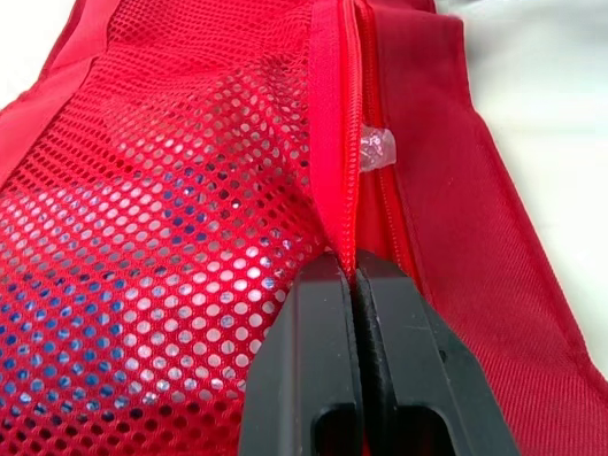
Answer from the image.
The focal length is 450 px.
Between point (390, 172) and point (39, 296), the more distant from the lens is point (390, 172).
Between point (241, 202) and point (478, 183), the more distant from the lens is point (478, 183).
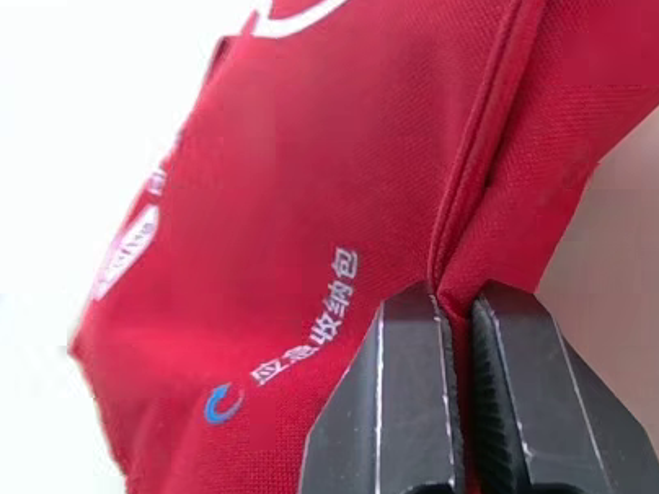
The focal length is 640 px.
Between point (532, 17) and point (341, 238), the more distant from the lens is point (341, 238).
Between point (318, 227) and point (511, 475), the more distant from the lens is point (318, 227).
